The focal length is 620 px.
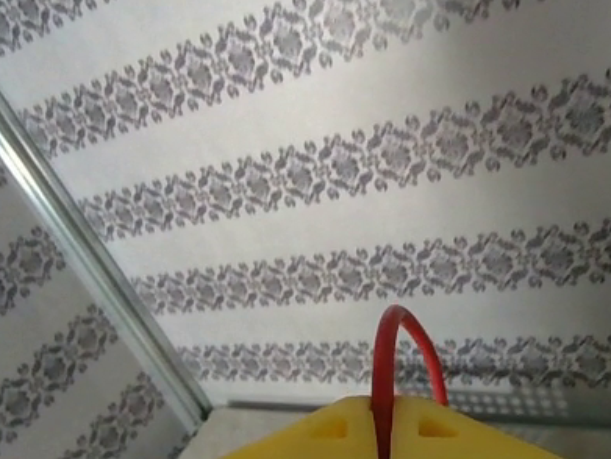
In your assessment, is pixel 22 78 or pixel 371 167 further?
pixel 22 78

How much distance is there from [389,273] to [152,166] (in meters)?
0.316

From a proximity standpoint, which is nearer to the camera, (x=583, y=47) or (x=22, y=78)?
(x=583, y=47)

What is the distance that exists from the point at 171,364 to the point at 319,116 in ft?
1.779

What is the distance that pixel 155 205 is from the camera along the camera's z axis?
2.635 feet

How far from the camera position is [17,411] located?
0.826 m

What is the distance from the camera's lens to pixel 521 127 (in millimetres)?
505

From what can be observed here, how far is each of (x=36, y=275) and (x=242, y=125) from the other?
39.2cm

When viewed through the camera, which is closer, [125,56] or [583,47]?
[583,47]

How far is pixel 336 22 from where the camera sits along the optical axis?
0.536 metres

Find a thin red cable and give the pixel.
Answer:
[383,369]

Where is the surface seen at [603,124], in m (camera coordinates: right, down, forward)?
(0.239, -0.084, 0.467)

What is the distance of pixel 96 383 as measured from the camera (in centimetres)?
91.2

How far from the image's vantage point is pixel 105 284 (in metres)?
0.911

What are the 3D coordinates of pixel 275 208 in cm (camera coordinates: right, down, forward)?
(-3.2, -2.4, 70.5)

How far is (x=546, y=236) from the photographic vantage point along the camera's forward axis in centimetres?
55.2

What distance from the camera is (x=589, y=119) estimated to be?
0.471 m

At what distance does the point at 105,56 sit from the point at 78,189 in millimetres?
229
